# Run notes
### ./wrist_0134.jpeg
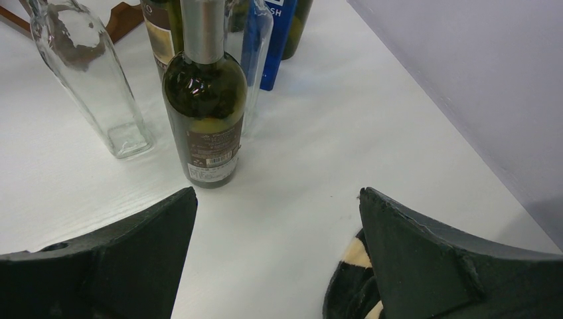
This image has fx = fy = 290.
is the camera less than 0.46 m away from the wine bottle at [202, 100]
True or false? true
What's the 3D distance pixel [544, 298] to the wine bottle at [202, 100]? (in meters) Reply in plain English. The distance is about 0.223 m.
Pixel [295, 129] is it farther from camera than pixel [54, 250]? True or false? true
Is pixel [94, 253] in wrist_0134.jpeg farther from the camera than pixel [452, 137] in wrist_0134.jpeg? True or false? false
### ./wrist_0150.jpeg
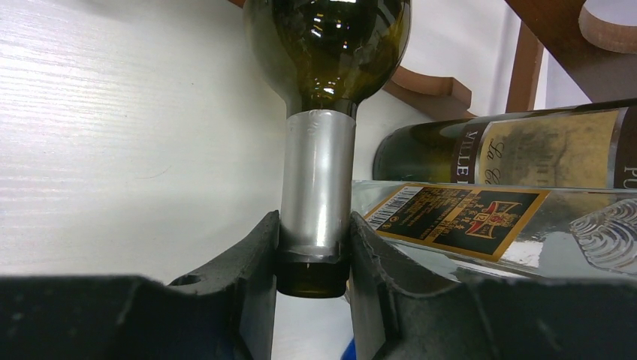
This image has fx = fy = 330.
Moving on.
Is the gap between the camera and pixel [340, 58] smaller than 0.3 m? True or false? true
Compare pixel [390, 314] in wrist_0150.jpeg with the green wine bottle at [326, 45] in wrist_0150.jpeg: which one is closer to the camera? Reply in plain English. Pixel [390, 314] in wrist_0150.jpeg is the nearer one.
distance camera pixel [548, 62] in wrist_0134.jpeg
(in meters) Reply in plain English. It's about 0.412 m away.
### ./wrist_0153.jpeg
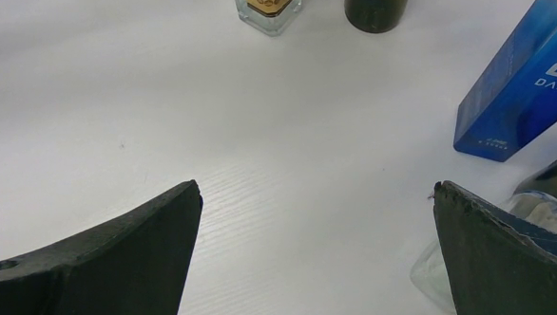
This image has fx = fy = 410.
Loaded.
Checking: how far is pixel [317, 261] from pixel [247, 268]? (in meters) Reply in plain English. The distance is about 0.067 m.
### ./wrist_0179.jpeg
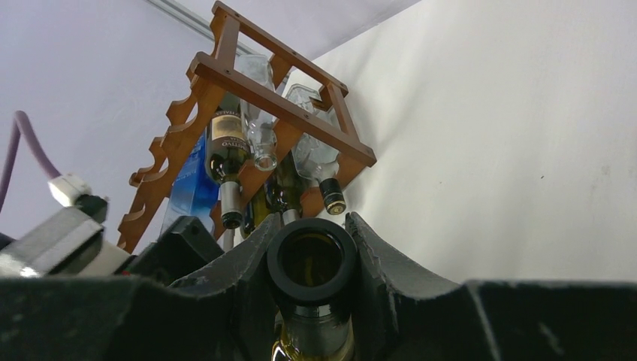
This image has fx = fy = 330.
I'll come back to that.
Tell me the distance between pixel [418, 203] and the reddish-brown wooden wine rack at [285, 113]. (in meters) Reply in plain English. It comes to 0.192 m.
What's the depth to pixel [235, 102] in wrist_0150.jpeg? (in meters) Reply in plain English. Close to 0.190 m.
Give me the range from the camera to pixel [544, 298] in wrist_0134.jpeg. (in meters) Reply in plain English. It's about 0.050 m away.
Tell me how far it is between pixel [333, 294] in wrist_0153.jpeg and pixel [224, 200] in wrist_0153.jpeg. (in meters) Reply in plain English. They're about 0.140 m apart.
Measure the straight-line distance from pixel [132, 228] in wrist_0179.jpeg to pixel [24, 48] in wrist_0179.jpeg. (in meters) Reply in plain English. About 0.524 m apart.
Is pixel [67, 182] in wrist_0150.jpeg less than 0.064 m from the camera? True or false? false
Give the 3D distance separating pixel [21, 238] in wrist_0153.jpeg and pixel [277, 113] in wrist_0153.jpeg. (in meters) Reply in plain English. Around 0.279 m.
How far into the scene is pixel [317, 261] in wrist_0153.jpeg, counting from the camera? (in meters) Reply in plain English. 0.397 m from the camera.
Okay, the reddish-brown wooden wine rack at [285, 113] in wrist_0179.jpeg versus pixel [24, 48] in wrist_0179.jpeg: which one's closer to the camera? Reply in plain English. I'd say the reddish-brown wooden wine rack at [285, 113] in wrist_0179.jpeg.
